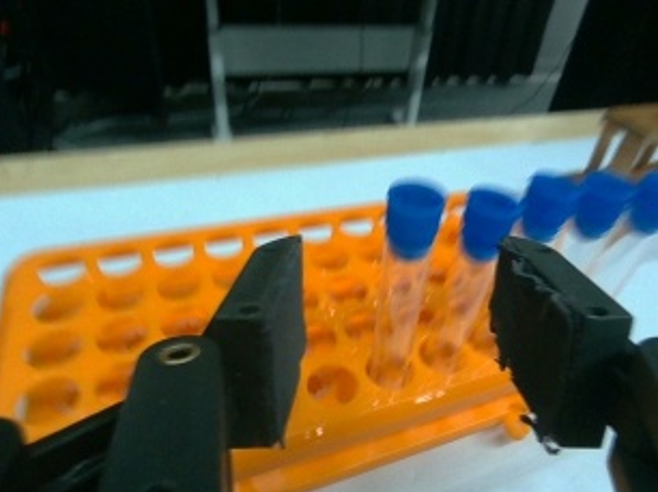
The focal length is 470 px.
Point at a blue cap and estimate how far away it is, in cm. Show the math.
Position in the image: (416, 207)
Endpoints: (409, 259), (418, 182)
Span in pixels = √((418 − 409)² + (259 − 182)²) = 78 px
True span ≈ 2.2 cm
Depth = focal length × true span / span in pixels = 470 × 2.2 / 78 = 13.3 cm
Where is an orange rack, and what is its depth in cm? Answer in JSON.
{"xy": [99, 297], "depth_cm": 19.0}
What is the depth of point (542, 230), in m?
0.15
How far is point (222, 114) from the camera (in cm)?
163.2
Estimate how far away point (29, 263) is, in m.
0.20
